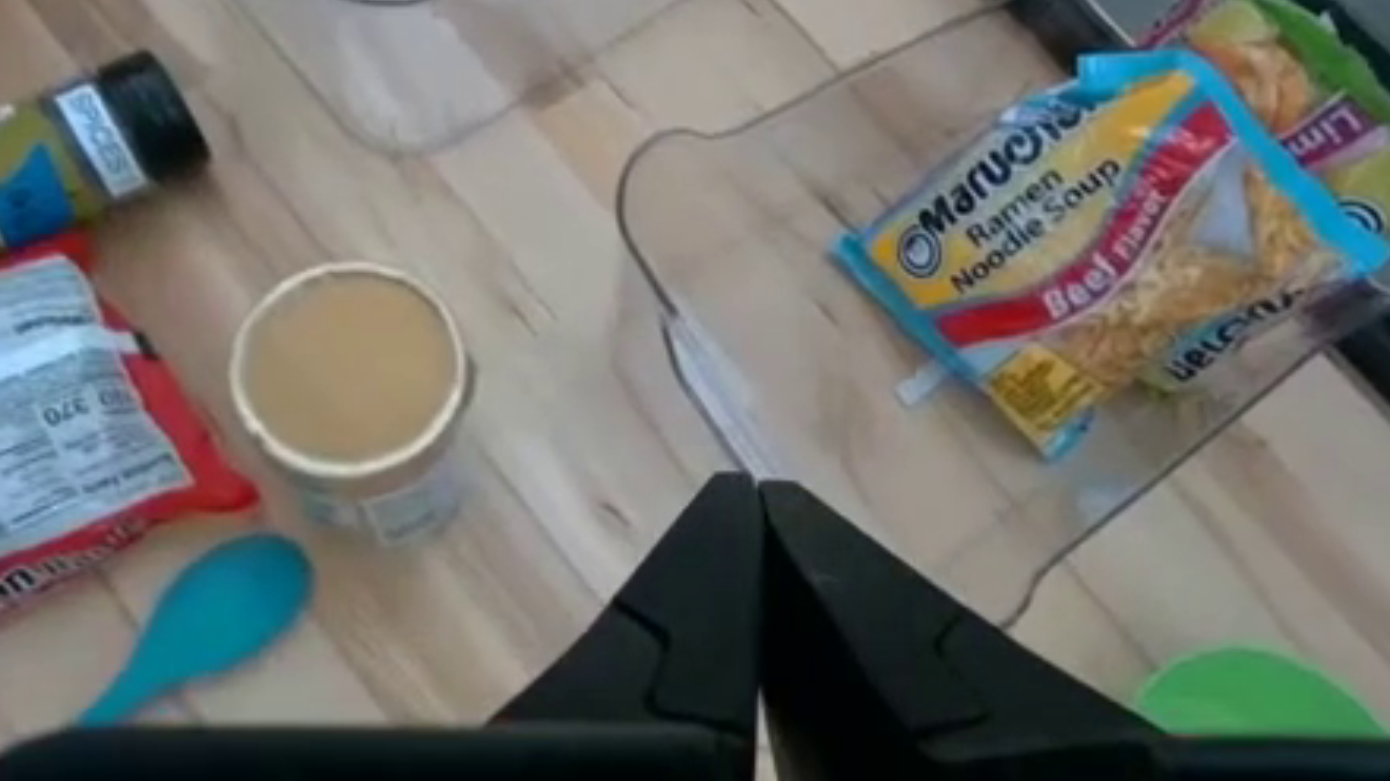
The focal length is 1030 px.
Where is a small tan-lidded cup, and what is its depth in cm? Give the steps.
Position in the image: (342, 355)
Edges: (233, 393), (463, 411)
Apparent size = √((463 - 233)² + (411 - 393)²) = 231 px
True size ≈ 5.6 cm
Distance from the camera = focal length × true size / apparent size = 1030 × 5.6 / 231 = 25.0 cm
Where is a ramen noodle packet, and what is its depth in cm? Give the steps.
Position in the image: (1123, 216)
Edges: (953, 372), (1264, 133)
Apparent size = √((1264 - 953)² + (372 - 133)²) = 392 px
True size ≈ 13.1 cm
Distance from the camera = focal length × true size / apparent size = 1030 × 13.1 / 392 = 34.4 cm
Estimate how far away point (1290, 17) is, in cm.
34.3
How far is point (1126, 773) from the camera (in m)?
0.037
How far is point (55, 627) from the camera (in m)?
0.324
